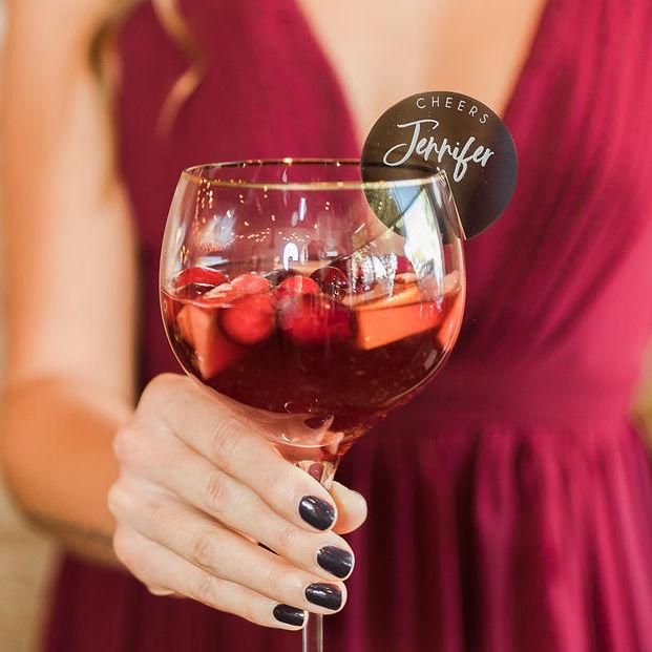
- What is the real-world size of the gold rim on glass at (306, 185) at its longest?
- roughly 8.6 cm
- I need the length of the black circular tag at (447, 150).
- roughly 5.1 cm
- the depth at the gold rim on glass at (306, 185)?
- roughly 43.5 cm
